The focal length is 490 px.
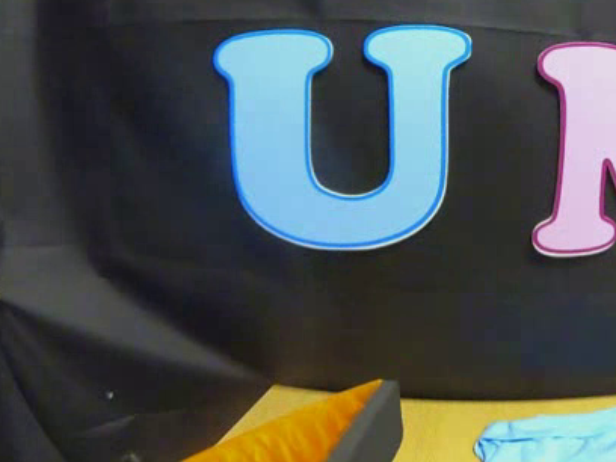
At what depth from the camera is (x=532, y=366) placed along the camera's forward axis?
0.655 meters

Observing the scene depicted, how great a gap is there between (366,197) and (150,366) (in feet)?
1.643

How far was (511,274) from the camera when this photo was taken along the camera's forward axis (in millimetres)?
608

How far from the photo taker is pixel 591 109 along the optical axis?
0.507 meters

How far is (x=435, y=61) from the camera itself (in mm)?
554

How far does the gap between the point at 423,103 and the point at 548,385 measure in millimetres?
525

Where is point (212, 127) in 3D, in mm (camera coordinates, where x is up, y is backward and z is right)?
(154, -662, -142)

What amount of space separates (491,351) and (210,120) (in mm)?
550

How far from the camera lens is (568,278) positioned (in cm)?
58.4

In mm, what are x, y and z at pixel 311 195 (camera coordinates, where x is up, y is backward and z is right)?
(52, -645, 5)

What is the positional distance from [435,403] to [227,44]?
0.700 metres

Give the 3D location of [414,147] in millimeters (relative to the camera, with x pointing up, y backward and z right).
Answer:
(120, -589, 132)

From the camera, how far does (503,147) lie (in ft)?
1.841

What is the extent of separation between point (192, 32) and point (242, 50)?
3.72 inches

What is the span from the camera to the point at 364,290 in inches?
26.76

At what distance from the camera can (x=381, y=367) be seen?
73.2 centimetres

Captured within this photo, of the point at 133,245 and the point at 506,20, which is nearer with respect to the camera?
the point at 506,20

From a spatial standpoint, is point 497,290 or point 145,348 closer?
point 497,290

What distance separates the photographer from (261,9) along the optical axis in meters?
0.606

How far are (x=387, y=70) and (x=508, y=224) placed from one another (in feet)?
0.910

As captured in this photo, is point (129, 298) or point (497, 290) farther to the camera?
point (129, 298)
